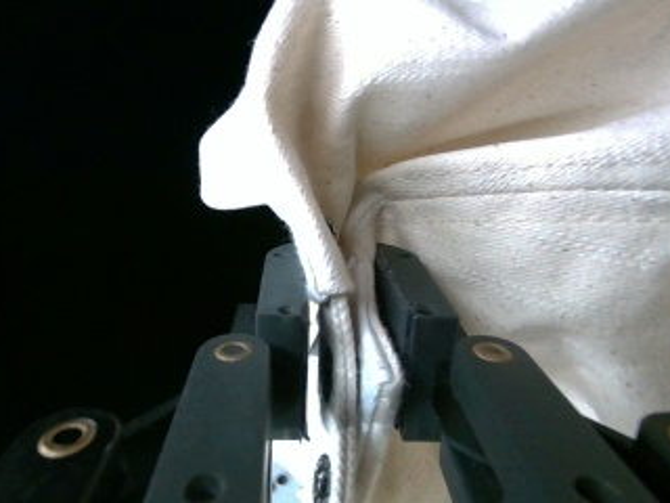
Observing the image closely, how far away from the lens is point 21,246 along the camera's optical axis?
855 mm

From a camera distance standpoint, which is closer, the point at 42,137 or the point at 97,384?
the point at 42,137

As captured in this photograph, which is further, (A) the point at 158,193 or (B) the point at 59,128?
(A) the point at 158,193

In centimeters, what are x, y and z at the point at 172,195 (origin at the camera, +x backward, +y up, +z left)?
(-100.9, 12.6, 37.0)

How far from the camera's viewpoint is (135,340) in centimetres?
100.2

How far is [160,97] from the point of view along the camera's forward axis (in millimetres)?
972

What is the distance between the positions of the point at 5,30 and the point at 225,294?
0.693 m

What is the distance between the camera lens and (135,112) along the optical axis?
94.7 cm

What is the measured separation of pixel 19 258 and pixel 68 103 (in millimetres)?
326

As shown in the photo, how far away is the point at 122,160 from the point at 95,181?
0.237ft

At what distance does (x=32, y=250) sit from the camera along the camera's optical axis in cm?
86.6

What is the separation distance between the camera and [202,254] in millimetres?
1061

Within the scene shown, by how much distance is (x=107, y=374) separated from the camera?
3.205 ft

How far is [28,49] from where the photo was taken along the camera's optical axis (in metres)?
0.824

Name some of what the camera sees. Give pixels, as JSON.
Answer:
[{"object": "folded hem", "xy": [534, 158]}]

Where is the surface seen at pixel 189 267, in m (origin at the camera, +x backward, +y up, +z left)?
(-1.049, -0.037, 0.343)

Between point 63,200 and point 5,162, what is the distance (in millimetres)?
122
